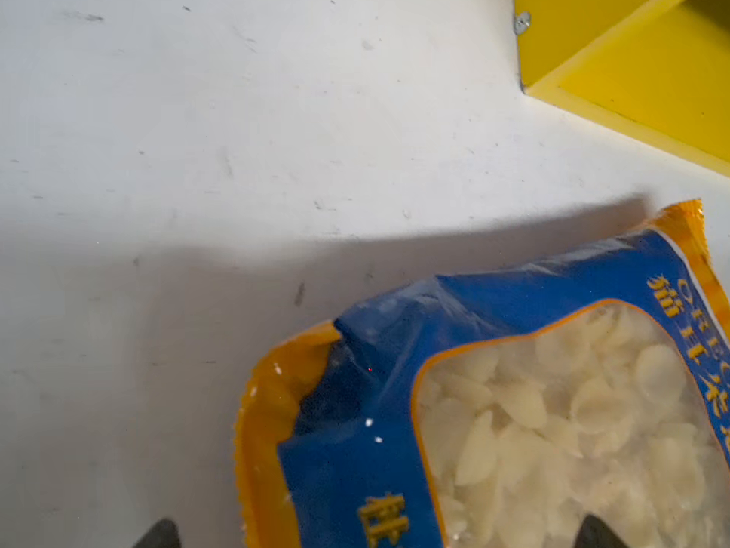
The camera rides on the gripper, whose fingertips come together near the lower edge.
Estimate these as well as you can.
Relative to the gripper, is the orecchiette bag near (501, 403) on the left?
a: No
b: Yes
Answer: a
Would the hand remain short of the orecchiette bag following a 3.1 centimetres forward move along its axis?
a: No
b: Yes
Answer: b
